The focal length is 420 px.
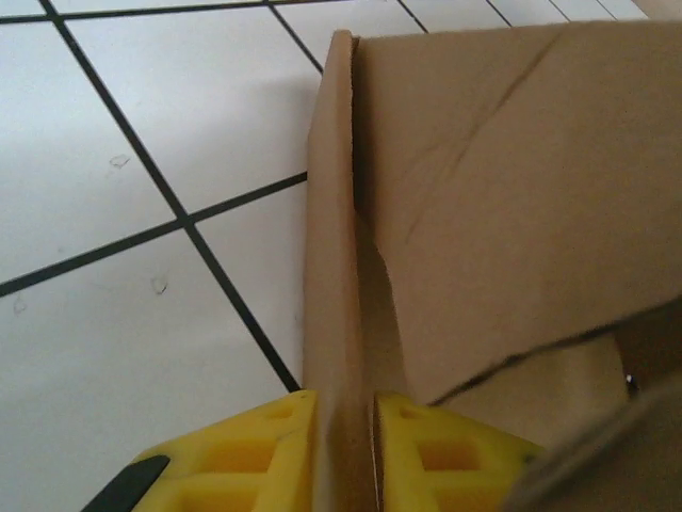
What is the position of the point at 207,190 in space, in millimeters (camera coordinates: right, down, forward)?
(-48, -25, 152)

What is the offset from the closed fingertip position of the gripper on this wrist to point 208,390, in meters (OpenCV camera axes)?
(-0.039, 0.004, 0.027)

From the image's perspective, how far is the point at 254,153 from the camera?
168 millimetres

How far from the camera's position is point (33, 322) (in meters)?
0.112

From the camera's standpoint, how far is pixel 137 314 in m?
0.123

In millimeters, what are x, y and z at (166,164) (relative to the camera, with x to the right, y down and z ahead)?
(-62, -33, 150)

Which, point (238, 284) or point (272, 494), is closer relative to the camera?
point (272, 494)

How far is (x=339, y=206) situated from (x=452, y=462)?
6.5 cm

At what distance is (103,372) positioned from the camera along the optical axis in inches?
4.45

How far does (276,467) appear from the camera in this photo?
0.062 m

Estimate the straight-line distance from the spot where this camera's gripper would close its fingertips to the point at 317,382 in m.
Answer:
0.022

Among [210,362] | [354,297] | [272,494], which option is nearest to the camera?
[272,494]

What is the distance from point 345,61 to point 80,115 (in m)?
0.094

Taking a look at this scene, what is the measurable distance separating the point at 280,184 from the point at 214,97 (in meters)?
0.047

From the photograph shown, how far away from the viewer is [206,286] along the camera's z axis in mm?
135

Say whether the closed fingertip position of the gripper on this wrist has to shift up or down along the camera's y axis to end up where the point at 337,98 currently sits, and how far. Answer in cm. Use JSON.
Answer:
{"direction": "up", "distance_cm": 8.2}

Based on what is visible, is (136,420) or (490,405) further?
(490,405)

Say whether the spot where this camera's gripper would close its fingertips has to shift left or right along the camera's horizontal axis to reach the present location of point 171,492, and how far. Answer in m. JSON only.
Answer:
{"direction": "left", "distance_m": 0.024}

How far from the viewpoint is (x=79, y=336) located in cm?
11.5

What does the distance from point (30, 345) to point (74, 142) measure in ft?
0.228

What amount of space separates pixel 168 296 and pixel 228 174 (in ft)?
0.175

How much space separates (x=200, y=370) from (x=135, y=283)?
0.109 ft

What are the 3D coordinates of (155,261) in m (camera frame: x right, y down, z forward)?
(-0.058, 0.001, 0.132)

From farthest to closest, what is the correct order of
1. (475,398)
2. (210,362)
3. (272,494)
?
1. (475,398)
2. (210,362)
3. (272,494)

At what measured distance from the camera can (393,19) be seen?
0.258 metres

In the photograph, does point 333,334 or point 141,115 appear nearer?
point 333,334

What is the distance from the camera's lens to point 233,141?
0.167 metres
